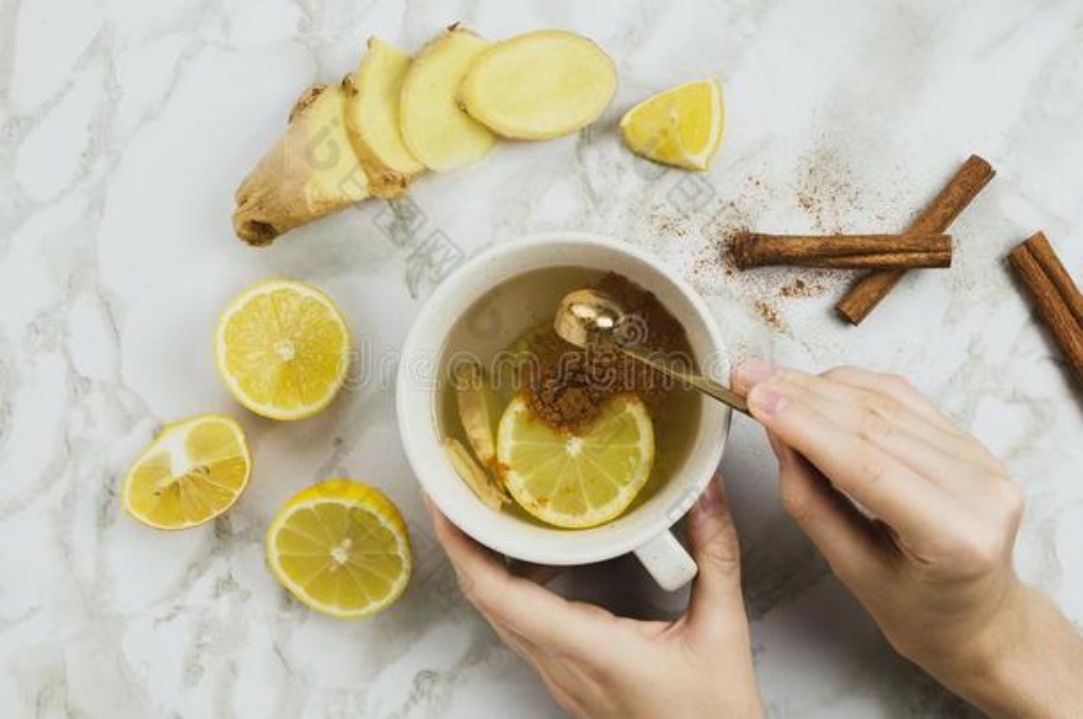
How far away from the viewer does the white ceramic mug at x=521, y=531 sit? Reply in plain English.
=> The camera is separated from the white ceramic mug at x=521, y=531 by 520 mm.
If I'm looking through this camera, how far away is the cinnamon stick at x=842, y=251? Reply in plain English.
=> The distance from the camera to the cinnamon stick at x=842, y=251 is 578 mm.
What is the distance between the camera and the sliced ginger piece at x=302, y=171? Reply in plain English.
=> From the viewpoint of this photo, the sliced ginger piece at x=302, y=171 is 575 mm away.
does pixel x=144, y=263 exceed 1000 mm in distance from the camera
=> No
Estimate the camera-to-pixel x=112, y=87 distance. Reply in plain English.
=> In camera coordinates, pixel x=112, y=87 has a depth of 601 mm.
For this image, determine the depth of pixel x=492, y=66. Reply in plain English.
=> Looking through the camera, pixel x=492, y=66 is about 576 mm away.
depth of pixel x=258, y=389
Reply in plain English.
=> Seen from the camera, pixel x=258, y=389 lies at a depth of 576 mm.
